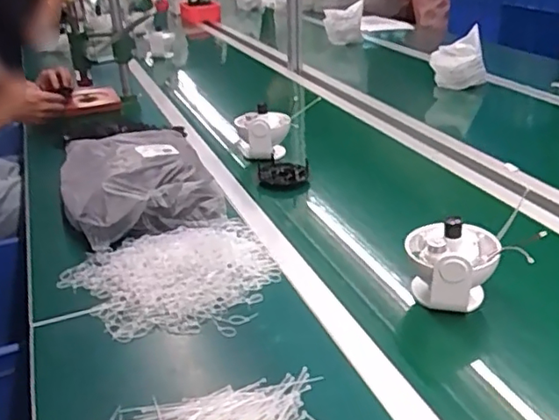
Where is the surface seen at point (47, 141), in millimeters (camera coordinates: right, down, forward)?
(-570, -170, 1433)

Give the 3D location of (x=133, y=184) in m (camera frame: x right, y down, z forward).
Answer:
(-0.247, -0.042, 0.986)

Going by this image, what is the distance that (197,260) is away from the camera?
0.866 m

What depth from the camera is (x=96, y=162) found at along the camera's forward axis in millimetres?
1117

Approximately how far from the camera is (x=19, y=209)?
1411mm

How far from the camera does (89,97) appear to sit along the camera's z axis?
5.190 ft

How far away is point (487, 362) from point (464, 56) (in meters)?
1.181

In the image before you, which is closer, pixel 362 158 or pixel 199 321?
pixel 199 321

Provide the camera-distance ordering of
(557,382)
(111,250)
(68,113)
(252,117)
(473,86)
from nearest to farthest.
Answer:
(557,382)
(111,250)
(252,117)
(68,113)
(473,86)

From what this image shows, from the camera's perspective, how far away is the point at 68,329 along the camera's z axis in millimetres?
770

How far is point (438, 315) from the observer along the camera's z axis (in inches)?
30.90

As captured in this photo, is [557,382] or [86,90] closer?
[557,382]

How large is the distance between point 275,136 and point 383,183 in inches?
13.71

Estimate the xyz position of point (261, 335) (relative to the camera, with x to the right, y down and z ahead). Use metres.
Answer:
(-0.022, 0.158, 0.737)

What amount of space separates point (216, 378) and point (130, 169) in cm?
50.7

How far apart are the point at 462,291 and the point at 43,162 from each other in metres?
0.936

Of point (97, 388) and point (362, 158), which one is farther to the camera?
point (362, 158)

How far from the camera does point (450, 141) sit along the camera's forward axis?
132.4 cm

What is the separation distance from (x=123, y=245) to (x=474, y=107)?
1205mm

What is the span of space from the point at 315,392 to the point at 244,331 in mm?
138

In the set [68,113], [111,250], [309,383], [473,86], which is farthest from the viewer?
[473,86]

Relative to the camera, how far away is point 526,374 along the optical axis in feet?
2.439

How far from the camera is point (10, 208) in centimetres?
142.5
